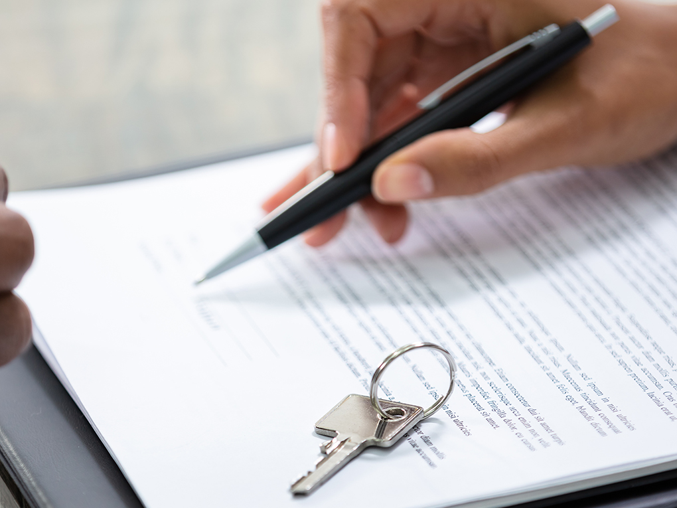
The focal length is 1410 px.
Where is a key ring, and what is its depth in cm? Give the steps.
Position in the image: (397, 354)
Edge pixels: (370, 392), (455, 361)
Size in the image = √((455 - 370)² + (392 - 361)²) = 90 px
True size ≈ 2.2 cm
Depth = focal length × true size / size in the image = 1410 × 2.2 / 90 = 34.5 cm
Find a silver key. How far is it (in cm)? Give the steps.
Position in the image: (356, 435)
Edge pixels: (290, 487), (408, 403)
Size in the image = √((408 - 290)² + (487 - 403)²) = 145 px
True size ≈ 3.4 cm
Depth = focal length × true size / size in the image = 1410 × 3.4 / 145 = 33.1 cm
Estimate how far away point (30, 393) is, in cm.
35.3
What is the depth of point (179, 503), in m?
0.310
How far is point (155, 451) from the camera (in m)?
0.326
